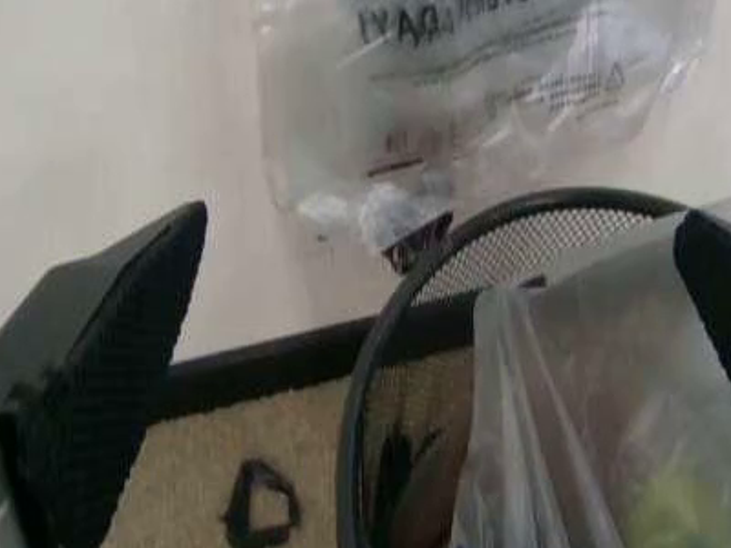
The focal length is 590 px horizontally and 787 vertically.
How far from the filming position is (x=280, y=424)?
552mm

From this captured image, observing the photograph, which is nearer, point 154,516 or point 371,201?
point 371,201

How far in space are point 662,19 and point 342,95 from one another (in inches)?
10.48

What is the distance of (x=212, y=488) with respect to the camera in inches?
20.47

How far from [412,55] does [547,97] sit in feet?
0.400

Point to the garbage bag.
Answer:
(613, 459)

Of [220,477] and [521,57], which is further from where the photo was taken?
[220,477]

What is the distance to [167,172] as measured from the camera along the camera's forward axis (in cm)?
43.1

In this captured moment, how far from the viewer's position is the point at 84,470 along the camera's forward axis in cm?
8.6

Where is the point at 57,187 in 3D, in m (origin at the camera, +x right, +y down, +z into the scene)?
(-0.214, -0.046, 0.418)

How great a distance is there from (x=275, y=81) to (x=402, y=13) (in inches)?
3.20

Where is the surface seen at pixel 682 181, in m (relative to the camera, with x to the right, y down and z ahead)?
(0.313, -0.068, 0.565)

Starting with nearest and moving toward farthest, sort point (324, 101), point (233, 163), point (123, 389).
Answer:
point (123, 389), point (324, 101), point (233, 163)

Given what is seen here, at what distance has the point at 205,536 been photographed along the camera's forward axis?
1.632 feet

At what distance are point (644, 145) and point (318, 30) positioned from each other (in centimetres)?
33.9

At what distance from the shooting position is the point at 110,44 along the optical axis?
14.79 inches

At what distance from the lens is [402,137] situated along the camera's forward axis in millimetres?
380

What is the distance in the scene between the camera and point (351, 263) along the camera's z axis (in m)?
0.517
